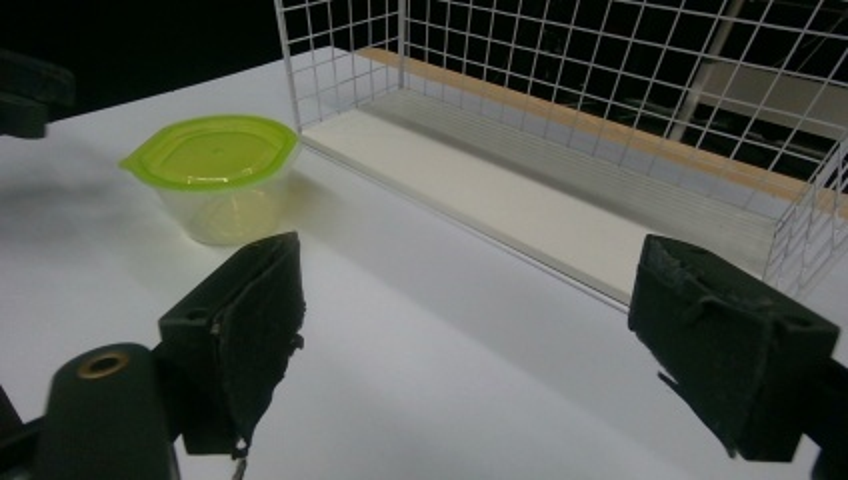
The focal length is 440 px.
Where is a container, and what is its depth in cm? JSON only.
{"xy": [215, 175], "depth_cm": 27.8}
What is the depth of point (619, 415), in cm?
22.8
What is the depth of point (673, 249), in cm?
8.5
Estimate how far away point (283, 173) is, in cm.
29.0
